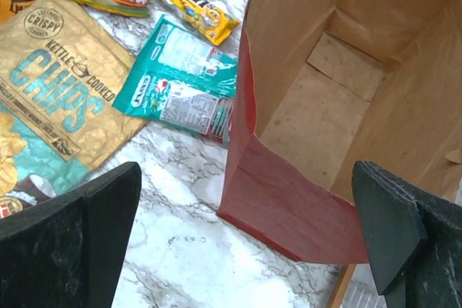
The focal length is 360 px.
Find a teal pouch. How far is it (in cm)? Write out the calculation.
Location: (181, 84)
Edges: (169, 123), (210, 45)
Span in the image = √((210 − 169)² + (123 − 45)²) = 88 px
Real span ≈ 11.1 cm
Depth = focal length × real span / span in the image = 360 × 11.1 / 88 = 45.4 cm
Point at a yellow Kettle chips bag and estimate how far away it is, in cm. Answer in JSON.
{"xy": [48, 73], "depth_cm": 43.5}
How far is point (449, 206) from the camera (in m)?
0.094
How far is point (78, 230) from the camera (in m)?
0.096
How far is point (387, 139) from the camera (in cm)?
40.9
